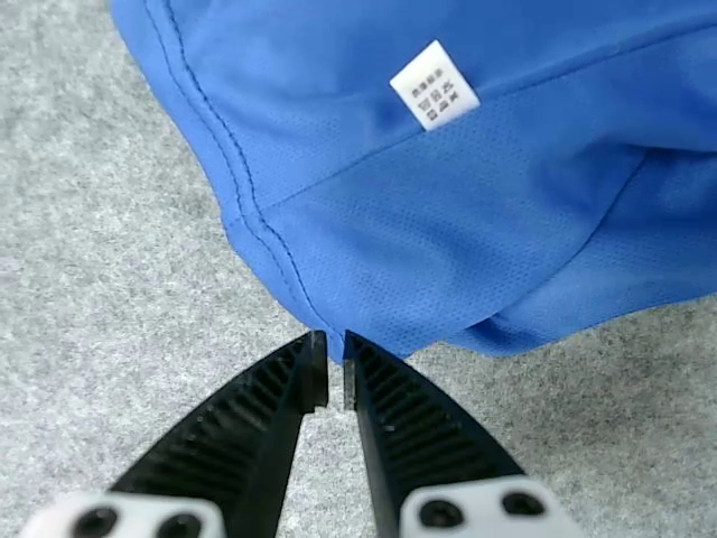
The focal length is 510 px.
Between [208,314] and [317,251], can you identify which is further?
[208,314]

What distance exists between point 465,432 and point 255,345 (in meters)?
0.11

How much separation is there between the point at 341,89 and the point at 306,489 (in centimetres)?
15.0

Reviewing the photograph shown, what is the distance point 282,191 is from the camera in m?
0.16

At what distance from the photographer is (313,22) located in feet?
0.48

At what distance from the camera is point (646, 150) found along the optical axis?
0.507 feet

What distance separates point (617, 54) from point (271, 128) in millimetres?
102

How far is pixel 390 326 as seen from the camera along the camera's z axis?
0.16 meters

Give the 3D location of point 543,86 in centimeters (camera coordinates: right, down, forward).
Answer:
(5.8, -5.1, 14.8)

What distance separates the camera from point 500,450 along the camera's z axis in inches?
3.48

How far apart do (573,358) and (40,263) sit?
0.19 metres

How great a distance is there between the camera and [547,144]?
150 mm

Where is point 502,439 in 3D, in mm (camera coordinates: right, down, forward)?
(60, 67, 194)

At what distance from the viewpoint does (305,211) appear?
0.521ft

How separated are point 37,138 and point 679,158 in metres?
0.20

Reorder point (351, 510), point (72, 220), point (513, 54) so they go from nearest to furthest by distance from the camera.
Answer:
point (513, 54)
point (72, 220)
point (351, 510)

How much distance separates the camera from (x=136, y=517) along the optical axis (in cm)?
7.0

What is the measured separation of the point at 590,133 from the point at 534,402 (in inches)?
3.83

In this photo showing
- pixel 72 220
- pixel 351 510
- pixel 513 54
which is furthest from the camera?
pixel 351 510

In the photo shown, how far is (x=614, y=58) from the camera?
14.6cm

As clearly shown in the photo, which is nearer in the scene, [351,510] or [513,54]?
[513,54]

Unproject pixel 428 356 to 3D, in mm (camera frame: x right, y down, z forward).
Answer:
(30, 34, 184)
